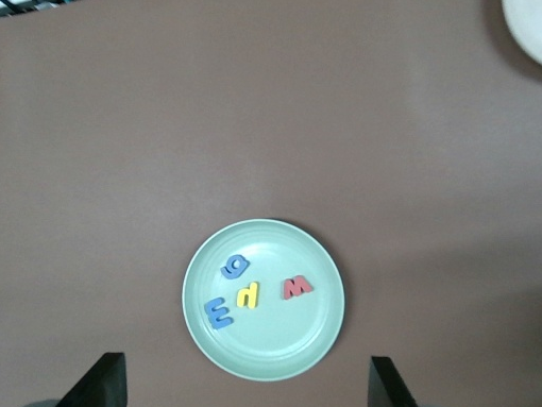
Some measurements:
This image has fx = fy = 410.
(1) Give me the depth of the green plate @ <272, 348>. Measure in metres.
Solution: 0.517 m.
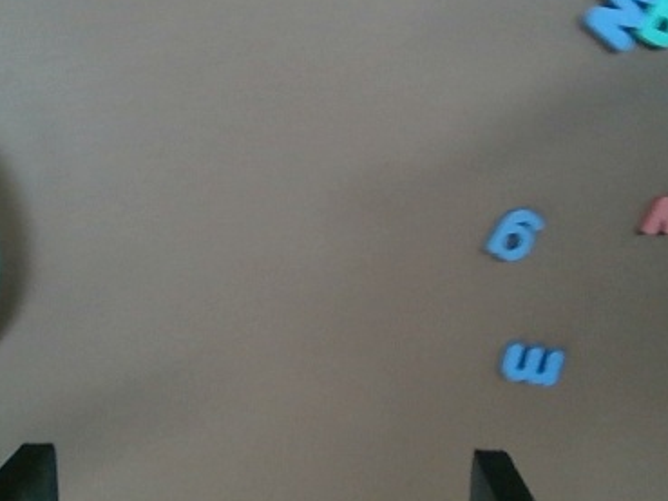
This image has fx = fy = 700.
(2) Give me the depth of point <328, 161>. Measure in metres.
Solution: 0.417 m.
